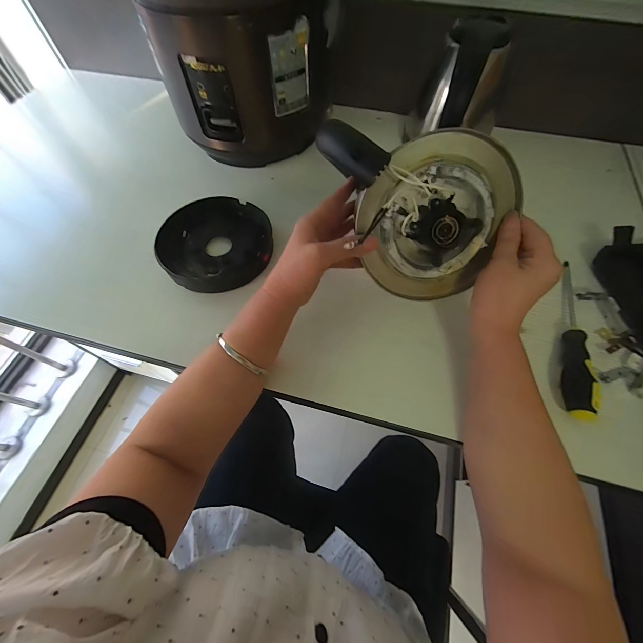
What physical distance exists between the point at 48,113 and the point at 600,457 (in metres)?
1.262

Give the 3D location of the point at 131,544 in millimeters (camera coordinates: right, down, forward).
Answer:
(-125, 146, 195)

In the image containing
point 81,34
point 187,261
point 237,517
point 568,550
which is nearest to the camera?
point 568,550

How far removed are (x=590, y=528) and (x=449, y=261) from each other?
0.824 ft

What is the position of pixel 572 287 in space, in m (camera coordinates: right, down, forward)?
(0.330, -0.044, 0.390)

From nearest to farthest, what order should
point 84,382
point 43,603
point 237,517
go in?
point 43,603
point 237,517
point 84,382

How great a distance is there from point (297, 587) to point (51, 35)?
1102 mm

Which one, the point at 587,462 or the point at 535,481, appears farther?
the point at 587,462

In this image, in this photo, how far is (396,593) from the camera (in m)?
0.403

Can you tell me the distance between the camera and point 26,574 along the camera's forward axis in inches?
6.26

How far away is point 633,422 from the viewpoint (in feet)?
1.026

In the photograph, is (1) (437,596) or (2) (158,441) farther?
(1) (437,596)

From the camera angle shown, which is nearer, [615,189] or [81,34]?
[615,189]

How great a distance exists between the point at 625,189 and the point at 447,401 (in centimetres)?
49.2

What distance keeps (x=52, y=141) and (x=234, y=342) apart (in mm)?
947

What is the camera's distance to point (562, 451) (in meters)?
0.258

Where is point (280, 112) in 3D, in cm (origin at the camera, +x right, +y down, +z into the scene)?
(-6.0, -30.4, 43.2)

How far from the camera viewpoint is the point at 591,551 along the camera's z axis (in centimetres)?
23.1

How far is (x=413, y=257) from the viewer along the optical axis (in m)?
0.302

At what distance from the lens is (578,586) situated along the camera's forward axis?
21.9cm

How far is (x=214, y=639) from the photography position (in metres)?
0.173

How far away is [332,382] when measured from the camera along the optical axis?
0.346 m

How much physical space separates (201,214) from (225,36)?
0.225m
